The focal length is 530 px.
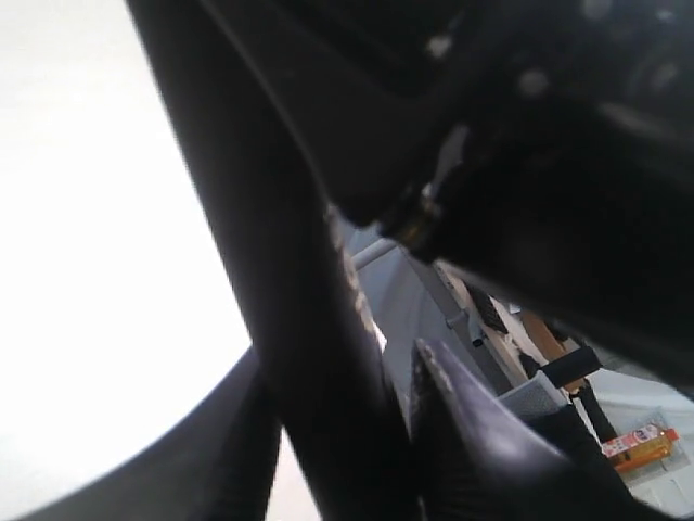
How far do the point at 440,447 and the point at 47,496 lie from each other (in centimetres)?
26.8

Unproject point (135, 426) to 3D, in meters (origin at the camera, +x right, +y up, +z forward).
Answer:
(-0.131, -0.119, 0.337)

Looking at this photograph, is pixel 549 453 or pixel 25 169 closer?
pixel 549 453

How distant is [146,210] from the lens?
46.6 centimetres

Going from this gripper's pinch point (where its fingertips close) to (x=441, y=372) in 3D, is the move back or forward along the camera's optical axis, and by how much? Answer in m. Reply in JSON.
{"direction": "back", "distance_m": 0.021}

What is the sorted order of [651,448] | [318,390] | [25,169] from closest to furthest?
[318,390] < [25,169] < [651,448]

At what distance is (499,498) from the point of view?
0.206 ft

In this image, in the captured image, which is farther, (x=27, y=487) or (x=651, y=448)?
(x=651, y=448)

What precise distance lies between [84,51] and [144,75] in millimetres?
82

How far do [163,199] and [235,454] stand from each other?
45.3cm

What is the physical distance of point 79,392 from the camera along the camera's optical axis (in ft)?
1.040

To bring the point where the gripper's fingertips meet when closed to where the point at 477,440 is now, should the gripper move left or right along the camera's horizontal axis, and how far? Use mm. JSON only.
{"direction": "right", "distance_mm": 17}

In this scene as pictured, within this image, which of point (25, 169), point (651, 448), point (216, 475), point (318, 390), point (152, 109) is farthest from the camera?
point (651, 448)

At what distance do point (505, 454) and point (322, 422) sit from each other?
31mm

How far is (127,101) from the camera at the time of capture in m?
0.536

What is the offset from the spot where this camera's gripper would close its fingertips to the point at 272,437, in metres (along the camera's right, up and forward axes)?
(-0.014, -0.004, -0.025)

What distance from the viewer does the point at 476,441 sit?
0.077 metres

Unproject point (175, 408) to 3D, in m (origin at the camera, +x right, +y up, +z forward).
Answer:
(-0.118, -0.119, 0.372)

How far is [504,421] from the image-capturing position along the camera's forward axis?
0.274 ft

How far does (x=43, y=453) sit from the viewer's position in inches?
11.05

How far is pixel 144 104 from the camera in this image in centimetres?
56.3

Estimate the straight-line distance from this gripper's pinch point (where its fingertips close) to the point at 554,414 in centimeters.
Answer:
136.5

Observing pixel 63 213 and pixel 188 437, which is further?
pixel 63 213

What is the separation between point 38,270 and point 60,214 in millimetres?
55

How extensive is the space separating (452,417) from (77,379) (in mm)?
301

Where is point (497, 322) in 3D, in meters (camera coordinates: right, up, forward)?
(0.437, -0.248, 1.534)

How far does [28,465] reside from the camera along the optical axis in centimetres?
27.1
